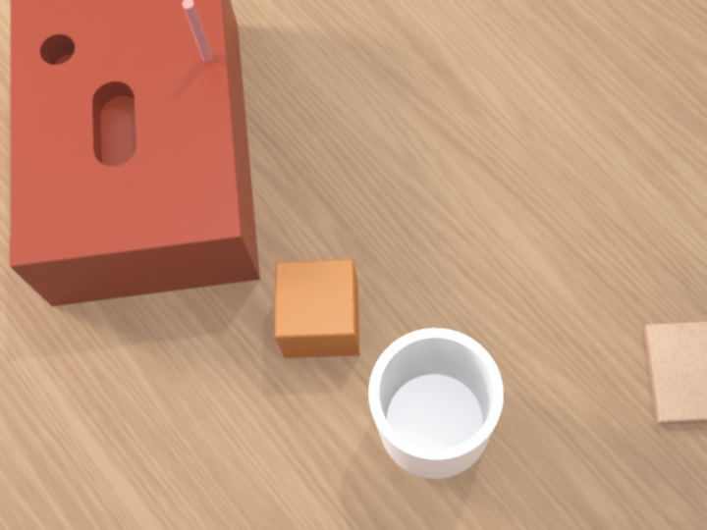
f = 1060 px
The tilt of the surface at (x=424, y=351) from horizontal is 88°.
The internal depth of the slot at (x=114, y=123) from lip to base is 1.6 cm.
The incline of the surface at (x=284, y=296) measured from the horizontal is 0°.
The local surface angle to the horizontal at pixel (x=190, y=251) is 90°.
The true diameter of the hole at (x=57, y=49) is 1.9 cm.
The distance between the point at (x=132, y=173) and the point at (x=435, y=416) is 20.2 cm.
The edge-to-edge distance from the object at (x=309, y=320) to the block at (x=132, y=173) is 1.5 cm.
